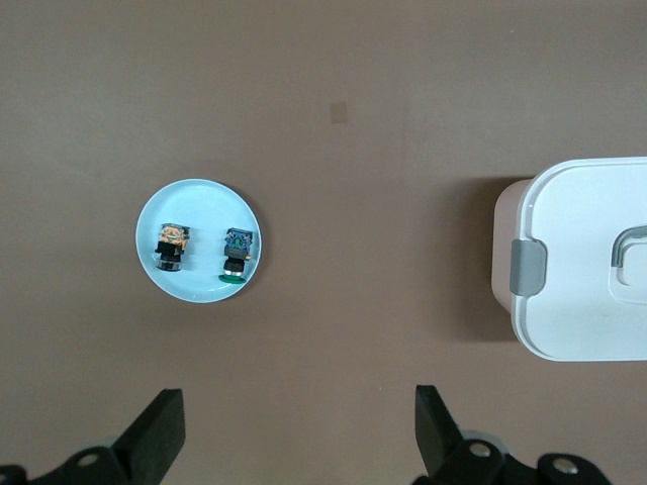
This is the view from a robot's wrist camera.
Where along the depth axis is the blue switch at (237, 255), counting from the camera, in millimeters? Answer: 564 mm
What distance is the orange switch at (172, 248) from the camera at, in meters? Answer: 0.562 m
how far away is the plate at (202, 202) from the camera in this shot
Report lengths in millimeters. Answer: 579 mm
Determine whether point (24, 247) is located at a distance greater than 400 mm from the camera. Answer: yes
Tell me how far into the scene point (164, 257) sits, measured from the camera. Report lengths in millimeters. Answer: 564 mm
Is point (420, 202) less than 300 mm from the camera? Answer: no
